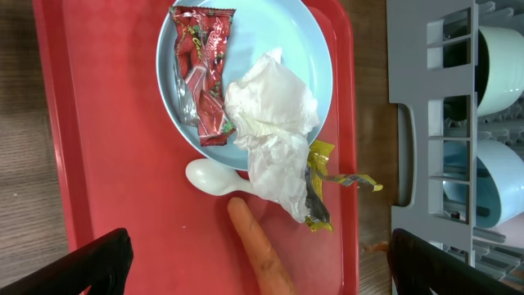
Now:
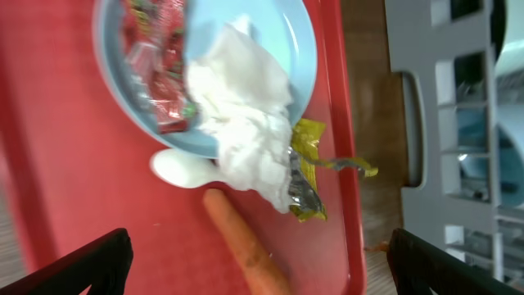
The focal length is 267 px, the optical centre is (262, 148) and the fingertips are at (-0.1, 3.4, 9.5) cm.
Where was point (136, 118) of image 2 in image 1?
[179, 129]
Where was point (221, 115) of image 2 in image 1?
[254, 133]
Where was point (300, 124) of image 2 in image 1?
[314, 144]
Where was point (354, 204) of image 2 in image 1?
[352, 218]
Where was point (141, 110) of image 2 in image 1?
[182, 122]
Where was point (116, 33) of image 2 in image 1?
[169, 53]
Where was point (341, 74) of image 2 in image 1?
[350, 103]
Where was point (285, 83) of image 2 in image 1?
[315, 108]
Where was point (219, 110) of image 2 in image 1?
[252, 128]
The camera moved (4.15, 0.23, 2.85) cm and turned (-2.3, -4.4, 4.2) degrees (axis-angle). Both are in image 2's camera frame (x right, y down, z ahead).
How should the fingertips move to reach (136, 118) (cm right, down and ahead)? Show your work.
In image 1: (179, 129)
Lens distortion: small
Corrected for the turn = (179, 129) rotated by (2.3, 4.4, -4.2) degrees = (199, 124)
Shift in x = 199 - 136 = 63 px
Pixels from centre = 199 - 262 = -63 px
Depth = (focal length * move right - pixels from centre * move ahead) / shift = (267 * 4.15 - (-63) * 2.85) / 63 = (1108.05 - (-179.55)) / 63 = 1287.6 / 63 = 20.4 cm
Right of the camera = (x - centre x) * depth / focal length = (136 - 262) * 20.4 / 267 = -9.6 cm
Down from the camera = (y - centre y) * depth / focal length = (118 - 148) * 20.4 / 267 = -2.3 cm
Offset = (right, down, depth) - fingertips = (-9.6, -2.3, 20.4) - (-0.1, 3.4, 9.5) = (-9.5, -5.7, 10.9) cm
Between the fingers? no
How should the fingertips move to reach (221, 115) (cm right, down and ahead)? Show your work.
In image 1: (254, 133)
Lens distortion: small
Corrected for the turn = (254, 133) rotated by (2.3, 4.4, -4.2) degrees = (273, 122)
Shift in x = 273 - 221 = 52 px
Pixels from centre = 273 - 262 = 11 px
Depth = (focal length * move right - pixels from centre * move ahead) / shift = (267 * 4.15 - 11 * 2.85) / 52 = (1108.05 - 31.35) / 52 = 1076.7 / 52 = 20.7 cm
Right of the camera = (x - centre x) * depth / focal length = (221 - 262) * 20.7 / 267 = -3.2 cm
Down from the camera = (y - centre y) * depth / focal length = (115 - 148) * 20.7 / 267 = -2.6 cm
Offset = (right, down, depth) - fingertips = (-3.2, -2.6, 20.7) - (-0.1, 3.4, 9.5) = (-3.1, -6.0, 11.2) cm
Between the fingers? no
